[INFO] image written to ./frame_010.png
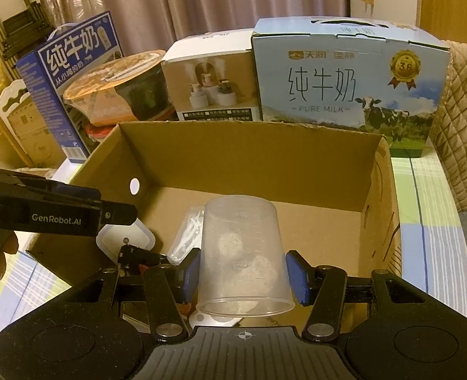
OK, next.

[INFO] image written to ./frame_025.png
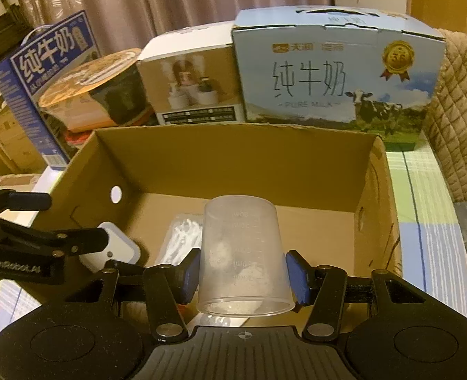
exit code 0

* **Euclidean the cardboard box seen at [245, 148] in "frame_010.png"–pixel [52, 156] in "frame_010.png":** 118.5 cm.
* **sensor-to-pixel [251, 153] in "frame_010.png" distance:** 29.3 cm.
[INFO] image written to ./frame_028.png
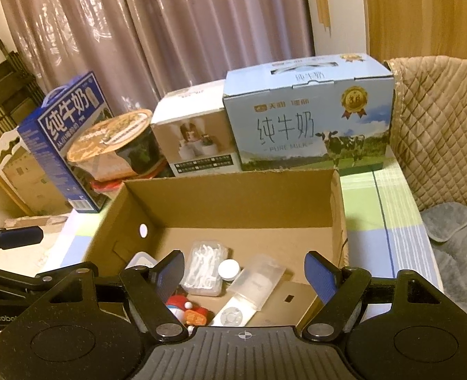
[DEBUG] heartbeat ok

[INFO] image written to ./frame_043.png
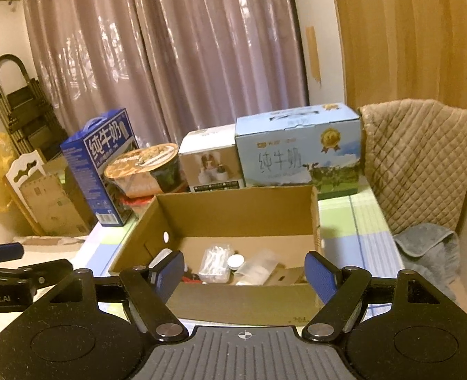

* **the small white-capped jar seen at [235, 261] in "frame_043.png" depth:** 47.0 cm.
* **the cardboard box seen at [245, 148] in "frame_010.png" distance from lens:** 29.0 cm.
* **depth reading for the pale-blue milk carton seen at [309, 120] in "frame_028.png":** 38.1 cm.
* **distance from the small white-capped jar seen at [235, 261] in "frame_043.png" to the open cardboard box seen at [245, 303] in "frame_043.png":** 13.7 cm.
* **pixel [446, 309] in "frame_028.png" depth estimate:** 5.1 cm.
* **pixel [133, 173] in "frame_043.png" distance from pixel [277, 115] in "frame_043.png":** 35.3 cm.
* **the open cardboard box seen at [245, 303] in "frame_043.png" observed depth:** 33.7 cm.
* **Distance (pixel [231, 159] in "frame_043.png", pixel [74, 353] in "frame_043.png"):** 52.9 cm.
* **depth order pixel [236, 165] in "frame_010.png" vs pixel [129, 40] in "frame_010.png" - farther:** Pixel [129, 40] in "frame_010.png".
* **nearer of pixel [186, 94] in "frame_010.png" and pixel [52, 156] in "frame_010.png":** Pixel [186, 94] in "frame_010.png".
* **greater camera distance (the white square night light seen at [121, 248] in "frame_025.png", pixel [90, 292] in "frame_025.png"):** The white square night light seen at [121, 248] in "frame_025.png".
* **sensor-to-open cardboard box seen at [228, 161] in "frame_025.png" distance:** 28.3 cm.
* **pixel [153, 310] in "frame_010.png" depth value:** 6.5 cm.
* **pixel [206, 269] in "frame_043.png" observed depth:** 47.9 cm.
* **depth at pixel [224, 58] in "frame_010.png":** 30.4 cm.
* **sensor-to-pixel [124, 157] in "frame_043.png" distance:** 63.7 cm.
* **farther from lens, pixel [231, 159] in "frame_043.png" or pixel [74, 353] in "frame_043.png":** Pixel [231, 159] in "frame_043.png".
